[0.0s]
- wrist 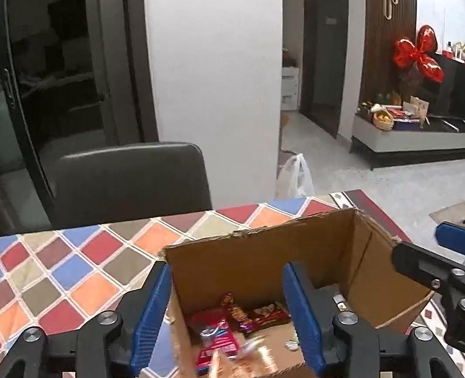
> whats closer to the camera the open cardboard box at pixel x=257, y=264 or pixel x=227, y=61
the open cardboard box at pixel x=257, y=264
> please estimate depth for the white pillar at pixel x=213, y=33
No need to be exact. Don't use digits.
thirty-nine inches
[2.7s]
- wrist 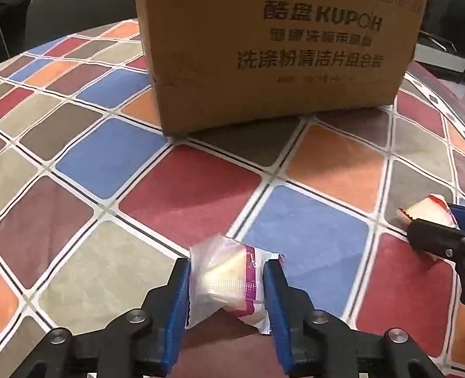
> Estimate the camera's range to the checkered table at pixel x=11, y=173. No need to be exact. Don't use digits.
seven inches
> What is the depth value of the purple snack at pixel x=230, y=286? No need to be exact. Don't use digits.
four inches
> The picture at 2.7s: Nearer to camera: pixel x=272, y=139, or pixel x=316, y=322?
pixel x=316, y=322
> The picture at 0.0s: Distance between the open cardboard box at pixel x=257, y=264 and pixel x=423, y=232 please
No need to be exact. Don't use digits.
sixty-seven inches
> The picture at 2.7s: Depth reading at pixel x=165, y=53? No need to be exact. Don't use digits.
five inches
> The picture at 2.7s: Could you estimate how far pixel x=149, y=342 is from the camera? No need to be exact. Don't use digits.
three inches
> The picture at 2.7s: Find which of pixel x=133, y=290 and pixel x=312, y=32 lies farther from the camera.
pixel x=312, y=32
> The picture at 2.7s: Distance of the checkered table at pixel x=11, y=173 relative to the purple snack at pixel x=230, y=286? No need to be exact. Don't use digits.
eight inches
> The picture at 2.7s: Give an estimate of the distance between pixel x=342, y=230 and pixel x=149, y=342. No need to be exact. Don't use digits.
five inches
